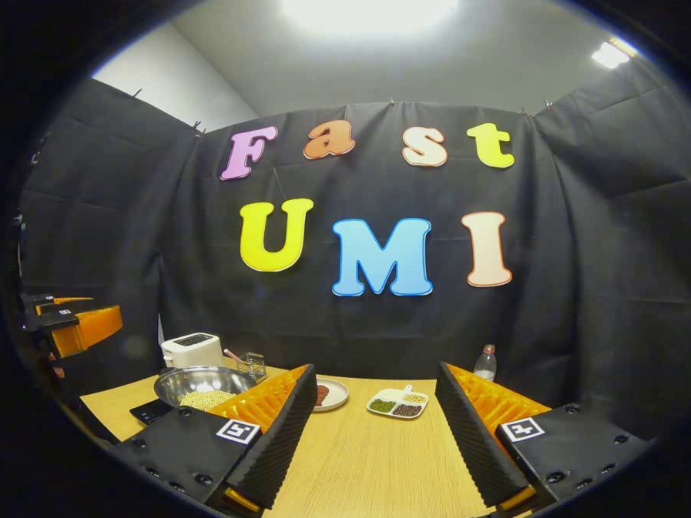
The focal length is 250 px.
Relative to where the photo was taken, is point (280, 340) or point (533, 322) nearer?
point (533, 322)

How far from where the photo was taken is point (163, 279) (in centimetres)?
110.3

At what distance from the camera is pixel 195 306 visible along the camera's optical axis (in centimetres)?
103.9

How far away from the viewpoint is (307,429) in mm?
480

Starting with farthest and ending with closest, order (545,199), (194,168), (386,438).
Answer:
(194,168)
(545,199)
(386,438)

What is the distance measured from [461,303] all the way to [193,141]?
190.5cm

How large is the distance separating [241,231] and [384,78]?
6.328 ft

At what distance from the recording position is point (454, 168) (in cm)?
89.4

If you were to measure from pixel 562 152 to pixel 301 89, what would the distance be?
2.18 meters

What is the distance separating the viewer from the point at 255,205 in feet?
3.42

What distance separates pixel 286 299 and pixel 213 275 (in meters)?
0.40

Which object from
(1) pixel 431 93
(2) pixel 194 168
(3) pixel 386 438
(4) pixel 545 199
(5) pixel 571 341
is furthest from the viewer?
(1) pixel 431 93

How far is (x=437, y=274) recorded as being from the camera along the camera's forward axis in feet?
2.76

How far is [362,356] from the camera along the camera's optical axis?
2.806 ft

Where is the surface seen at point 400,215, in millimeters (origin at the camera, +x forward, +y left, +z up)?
(914, -208, 187)

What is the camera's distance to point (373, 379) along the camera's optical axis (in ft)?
2.73

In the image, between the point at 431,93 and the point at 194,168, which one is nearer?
the point at 194,168

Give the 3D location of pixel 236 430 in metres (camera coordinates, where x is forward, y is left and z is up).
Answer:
(0.066, 0.044, -0.072)

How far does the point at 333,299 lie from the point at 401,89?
2146 mm

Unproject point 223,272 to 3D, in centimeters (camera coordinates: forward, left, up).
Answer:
(103.2, 56.0, -6.7)

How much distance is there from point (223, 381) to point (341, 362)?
46.6 cm

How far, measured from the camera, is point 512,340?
0.72 m

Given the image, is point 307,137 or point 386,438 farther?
point 307,137
